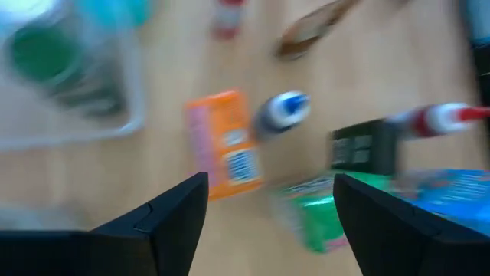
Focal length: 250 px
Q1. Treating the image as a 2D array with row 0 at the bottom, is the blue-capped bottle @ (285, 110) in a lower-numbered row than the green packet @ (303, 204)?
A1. No.

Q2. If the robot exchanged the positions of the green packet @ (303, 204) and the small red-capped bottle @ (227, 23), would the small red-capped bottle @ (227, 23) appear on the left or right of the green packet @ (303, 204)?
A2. Right.

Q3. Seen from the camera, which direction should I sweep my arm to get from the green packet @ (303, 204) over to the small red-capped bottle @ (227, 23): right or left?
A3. Left.

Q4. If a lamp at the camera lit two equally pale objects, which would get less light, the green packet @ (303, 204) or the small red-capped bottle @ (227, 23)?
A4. The small red-capped bottle.

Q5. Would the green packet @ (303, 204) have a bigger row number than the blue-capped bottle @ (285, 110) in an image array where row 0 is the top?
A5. Yes.

